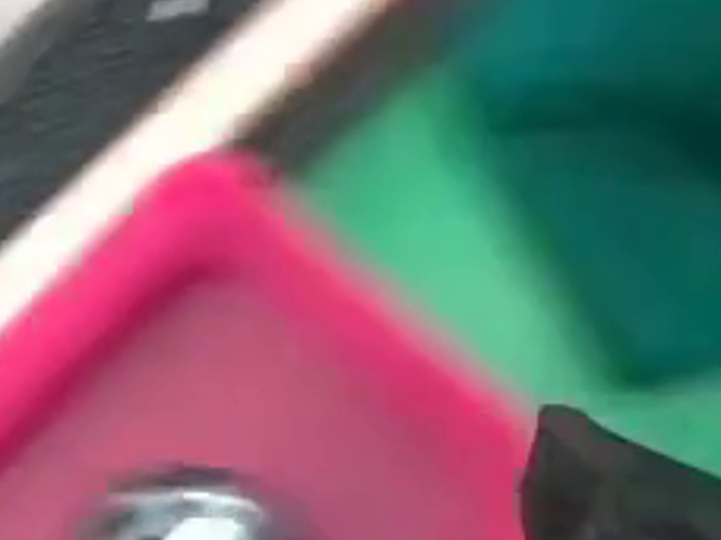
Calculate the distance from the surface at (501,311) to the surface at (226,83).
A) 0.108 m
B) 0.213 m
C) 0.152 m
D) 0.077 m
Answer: A
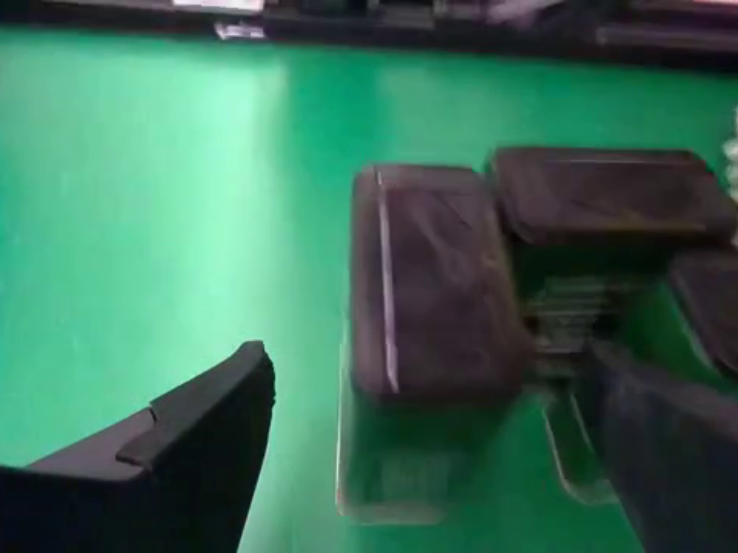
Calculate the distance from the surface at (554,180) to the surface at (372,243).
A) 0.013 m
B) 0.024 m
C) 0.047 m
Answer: C
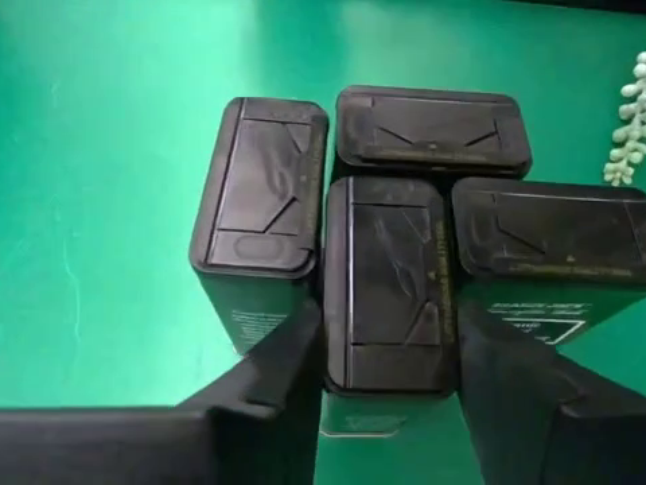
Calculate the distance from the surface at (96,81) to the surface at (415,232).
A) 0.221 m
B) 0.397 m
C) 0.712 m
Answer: A
